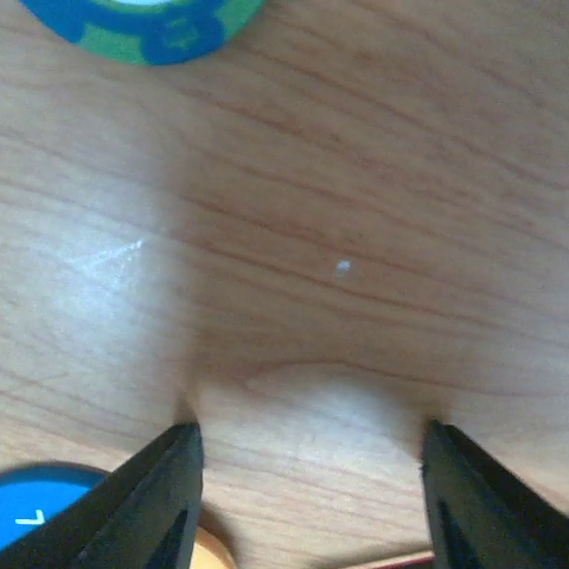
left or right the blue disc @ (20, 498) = left
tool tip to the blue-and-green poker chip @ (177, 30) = 7.8 centimetres
